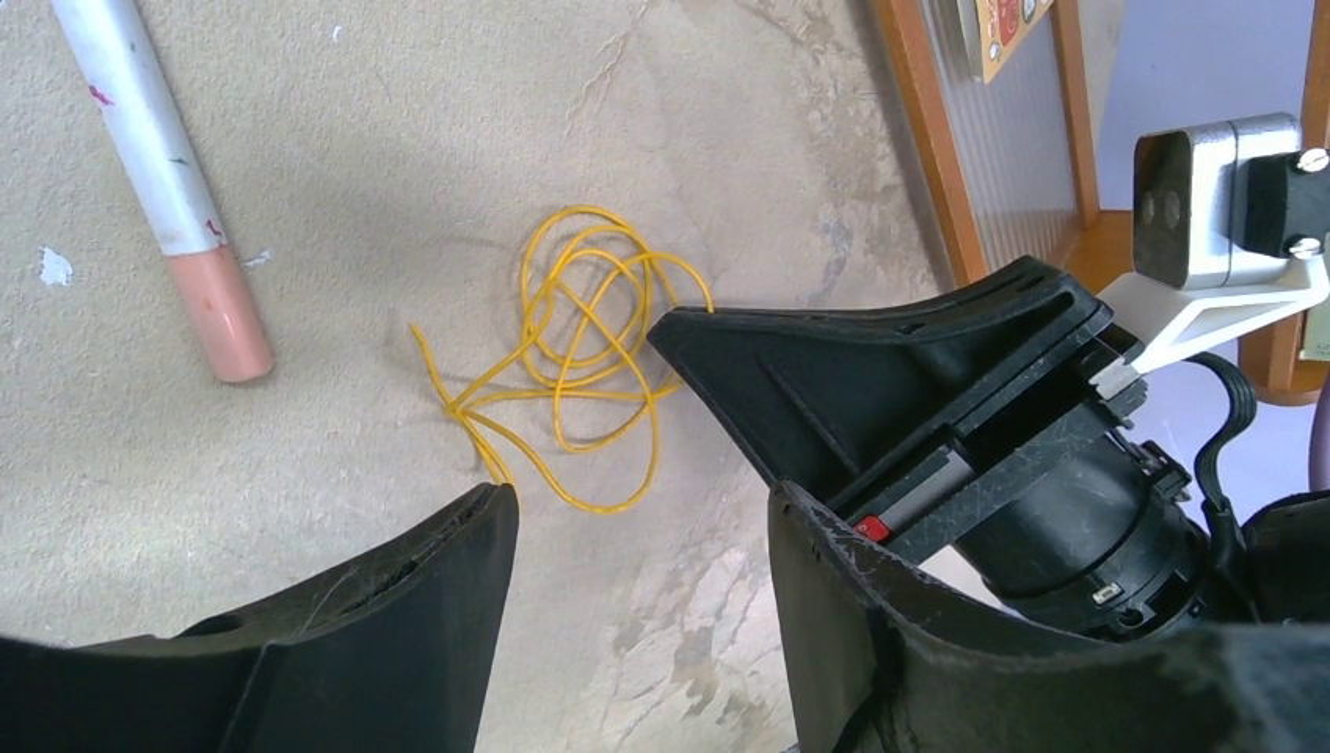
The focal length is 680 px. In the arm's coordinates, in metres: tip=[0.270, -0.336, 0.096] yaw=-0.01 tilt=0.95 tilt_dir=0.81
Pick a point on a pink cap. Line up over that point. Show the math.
Pink cap: at (206, 273)
Where the gripper would land: (458, 424)
Offset right in the image ≈ -0.062 m
Offset up in the image ≈ 0.047 m
Image right, in the arm's axes = (cos(yaw), sin(yaw)) = (cos(-0.01), sin(-0.01)) = (1.000, -0.010)
Image up, in the arm's axes = (-sin(yaw), cos(yaw)) = (0.010, 1.000)
Move = offset right × image right + offset up × image up = -0.062 × (1.000, -0.010) + 0.047 × (0.010, 1.000) = (-0.062, 0.048) m
Target = tip + move = (0.270, -0.336) + (-0.062, 0.048) = (0.208, -0.288) m
Distance to move = √((-0.062)² + 0.048²) = 0.078 m
Lined up before moving (within 0.02 m)? 0.078 ≥ 0.02, so no
